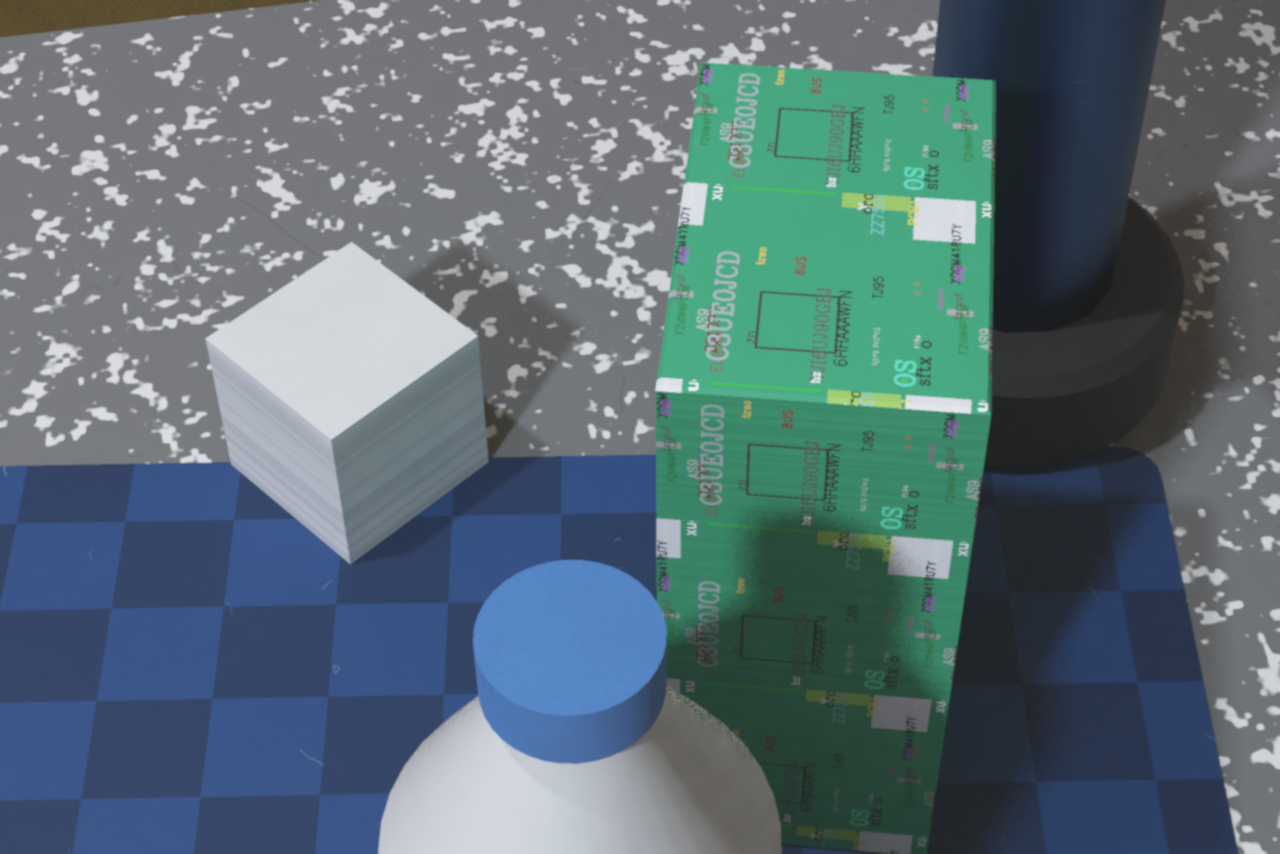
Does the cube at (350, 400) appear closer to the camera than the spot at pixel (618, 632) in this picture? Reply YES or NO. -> NO
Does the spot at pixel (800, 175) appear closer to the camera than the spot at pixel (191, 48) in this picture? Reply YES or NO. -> YES
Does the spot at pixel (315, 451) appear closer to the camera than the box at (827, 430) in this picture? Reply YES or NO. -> NO
